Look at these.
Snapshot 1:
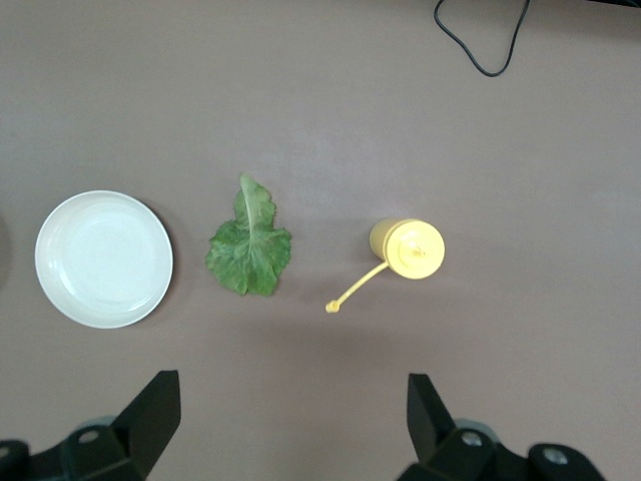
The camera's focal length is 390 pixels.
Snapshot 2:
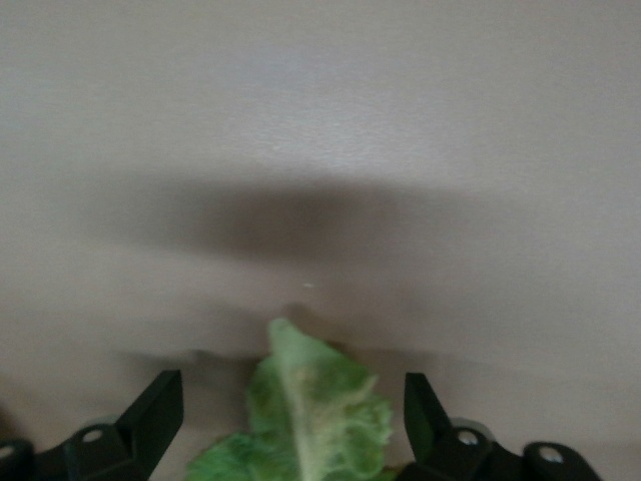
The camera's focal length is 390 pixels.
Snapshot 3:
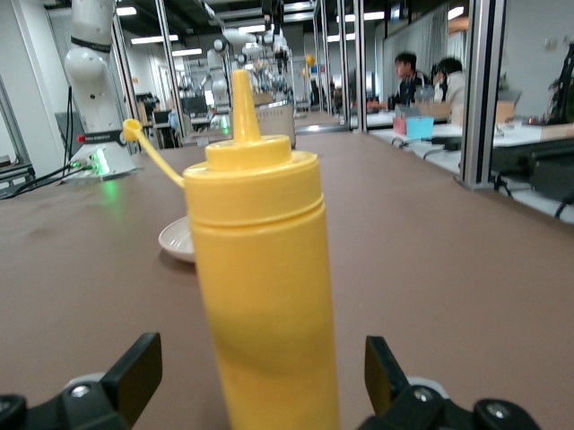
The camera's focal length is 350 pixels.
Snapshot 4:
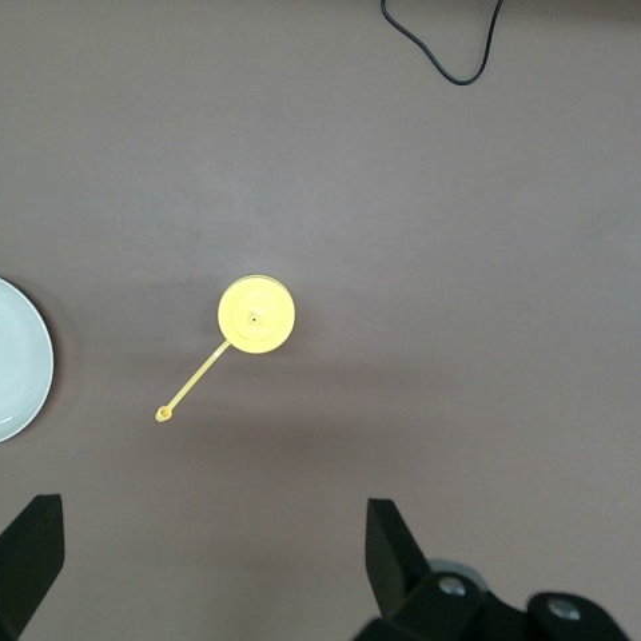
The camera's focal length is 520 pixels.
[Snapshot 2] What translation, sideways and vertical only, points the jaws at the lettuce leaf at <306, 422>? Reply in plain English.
0.4 cm to the right and 1.1 cm down, then it's aligned.
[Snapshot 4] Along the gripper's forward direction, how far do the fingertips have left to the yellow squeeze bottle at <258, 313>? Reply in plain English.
About 25.2 cm along the axis.
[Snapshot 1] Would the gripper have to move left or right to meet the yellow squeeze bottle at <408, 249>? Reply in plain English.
Hmm, right.
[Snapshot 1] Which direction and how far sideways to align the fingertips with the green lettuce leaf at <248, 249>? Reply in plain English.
I'd say 9.1 cm to the left.
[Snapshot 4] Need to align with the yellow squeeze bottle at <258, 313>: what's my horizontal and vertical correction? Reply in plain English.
I'd say 1.7 cm to the right and 3.8 cm up.
